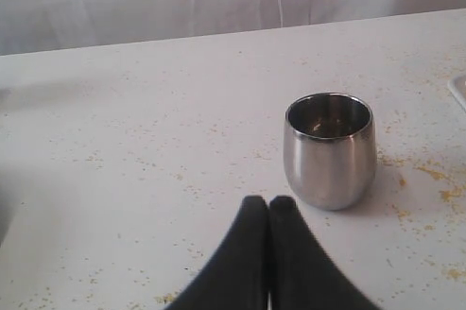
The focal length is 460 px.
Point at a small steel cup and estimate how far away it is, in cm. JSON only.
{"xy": [328, 150], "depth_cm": 33.4}
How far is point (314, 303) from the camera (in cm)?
7.1
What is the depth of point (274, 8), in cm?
78.4
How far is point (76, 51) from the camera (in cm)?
72.8
